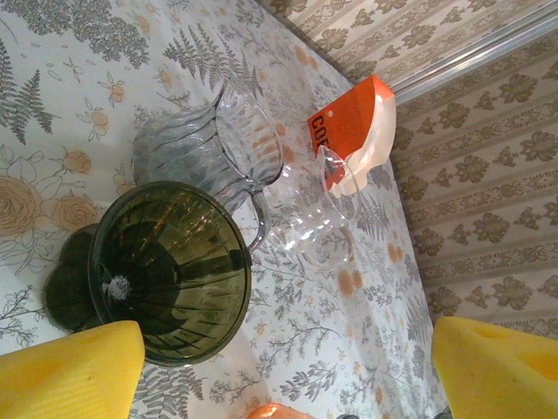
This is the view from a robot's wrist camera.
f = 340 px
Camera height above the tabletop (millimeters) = 248
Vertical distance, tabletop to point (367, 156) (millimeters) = 80
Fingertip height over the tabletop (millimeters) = 185
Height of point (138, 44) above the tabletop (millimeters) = 0
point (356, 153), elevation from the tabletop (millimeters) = 72
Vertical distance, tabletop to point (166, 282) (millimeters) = 27
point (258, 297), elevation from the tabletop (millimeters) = 0
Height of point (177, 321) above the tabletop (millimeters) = 48
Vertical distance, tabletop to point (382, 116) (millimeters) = 119
